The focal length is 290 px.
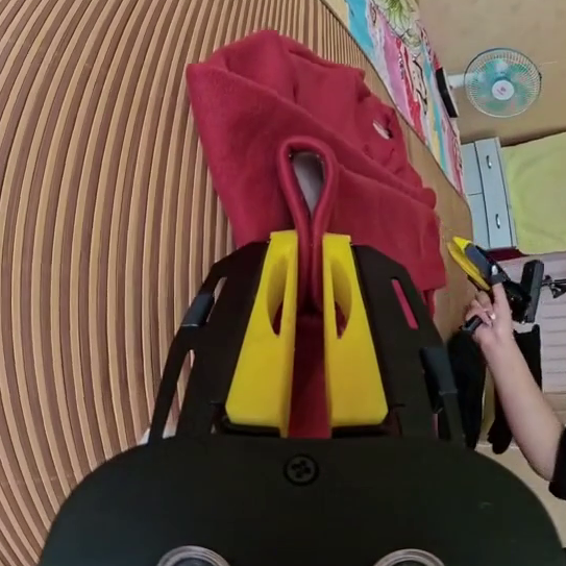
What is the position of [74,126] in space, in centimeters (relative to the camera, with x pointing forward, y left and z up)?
(8.5, 8.0, 5.4)

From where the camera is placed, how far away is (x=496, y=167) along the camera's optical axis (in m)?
1.54

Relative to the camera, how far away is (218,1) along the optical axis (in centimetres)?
12.4

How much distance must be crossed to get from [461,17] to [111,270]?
4.456 ft

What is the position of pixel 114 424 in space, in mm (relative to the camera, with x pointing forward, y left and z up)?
(99, 66, -57)

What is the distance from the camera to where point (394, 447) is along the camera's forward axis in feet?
0.17

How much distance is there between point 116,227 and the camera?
0.334ft

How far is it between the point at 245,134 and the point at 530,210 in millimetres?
2239

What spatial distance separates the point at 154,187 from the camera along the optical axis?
0.370 ft

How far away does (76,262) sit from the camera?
0.09m

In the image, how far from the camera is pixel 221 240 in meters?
0.14

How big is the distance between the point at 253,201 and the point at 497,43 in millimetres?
1473

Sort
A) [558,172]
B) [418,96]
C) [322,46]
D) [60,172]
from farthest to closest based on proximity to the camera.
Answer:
[558,172]
[418,96]
[322,46]
[60,172]

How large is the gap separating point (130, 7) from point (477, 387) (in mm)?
755

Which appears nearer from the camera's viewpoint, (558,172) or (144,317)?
(144,317)

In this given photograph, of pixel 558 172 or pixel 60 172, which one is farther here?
pixel 558 172

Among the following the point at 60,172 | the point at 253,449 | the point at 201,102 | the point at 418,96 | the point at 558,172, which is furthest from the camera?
the point at 558,172

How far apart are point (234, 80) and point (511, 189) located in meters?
2.24

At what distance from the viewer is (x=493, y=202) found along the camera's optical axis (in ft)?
5.18

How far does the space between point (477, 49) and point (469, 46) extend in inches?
2.03

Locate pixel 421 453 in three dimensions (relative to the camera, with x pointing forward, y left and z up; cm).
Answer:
(5.0, -2.6, -3.5)

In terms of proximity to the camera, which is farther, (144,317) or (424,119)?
(424,119)

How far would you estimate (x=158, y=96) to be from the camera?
0.11 metres
